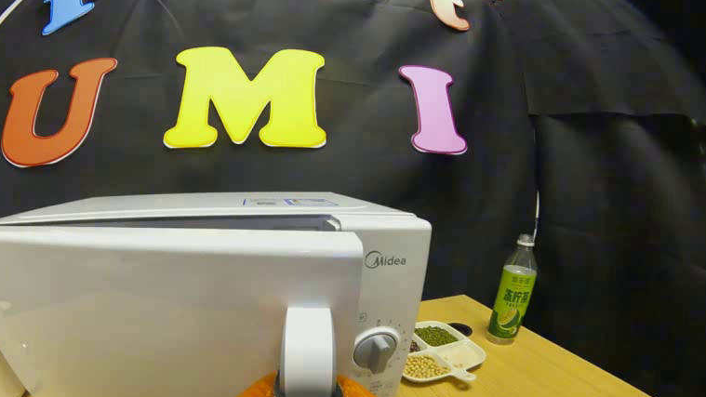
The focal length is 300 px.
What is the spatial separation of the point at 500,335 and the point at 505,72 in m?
0.825

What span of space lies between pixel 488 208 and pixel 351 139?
0.404 m

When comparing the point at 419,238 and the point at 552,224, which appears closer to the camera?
the point at 419,238

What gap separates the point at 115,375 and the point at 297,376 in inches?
4.75

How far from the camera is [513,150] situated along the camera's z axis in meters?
0.743

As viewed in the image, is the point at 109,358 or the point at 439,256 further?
the point at 439,256

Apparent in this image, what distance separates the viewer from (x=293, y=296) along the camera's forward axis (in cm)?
11.7

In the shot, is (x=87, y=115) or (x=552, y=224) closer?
(x=87, y=115)

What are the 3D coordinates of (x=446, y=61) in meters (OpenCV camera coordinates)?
(0.276, -0.457, 0.753)

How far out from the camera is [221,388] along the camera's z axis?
0.113m

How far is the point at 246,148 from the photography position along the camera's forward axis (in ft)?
1.854

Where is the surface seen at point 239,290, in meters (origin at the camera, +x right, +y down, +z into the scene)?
(-0.047, 0.043, 0.112)

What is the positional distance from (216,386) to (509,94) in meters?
0.973

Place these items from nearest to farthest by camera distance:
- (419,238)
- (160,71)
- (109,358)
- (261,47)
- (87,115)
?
1. (109,358)
2. (419,238)
3. (87,115)
4. (160,71)
5. (261,47)

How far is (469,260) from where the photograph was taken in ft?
2.347

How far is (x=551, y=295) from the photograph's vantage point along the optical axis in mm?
693

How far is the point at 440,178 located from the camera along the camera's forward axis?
71.0 centimetres

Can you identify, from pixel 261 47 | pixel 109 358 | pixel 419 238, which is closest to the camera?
pixel 109 358

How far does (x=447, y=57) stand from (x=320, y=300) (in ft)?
2.890

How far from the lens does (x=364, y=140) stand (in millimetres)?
653

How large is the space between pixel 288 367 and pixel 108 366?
119 millimetres

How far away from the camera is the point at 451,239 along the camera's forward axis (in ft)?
2.336

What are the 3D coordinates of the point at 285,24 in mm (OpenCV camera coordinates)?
(-141, -491, 596)
